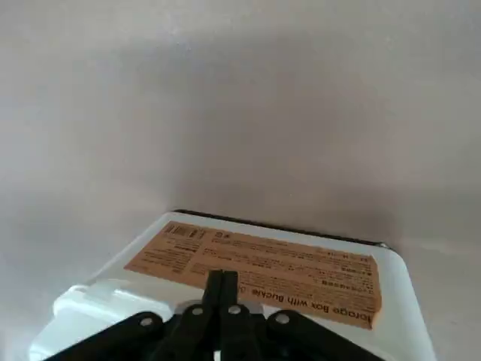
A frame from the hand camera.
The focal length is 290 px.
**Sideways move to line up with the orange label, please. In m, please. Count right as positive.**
0.022

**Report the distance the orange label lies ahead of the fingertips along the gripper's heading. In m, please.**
0.035

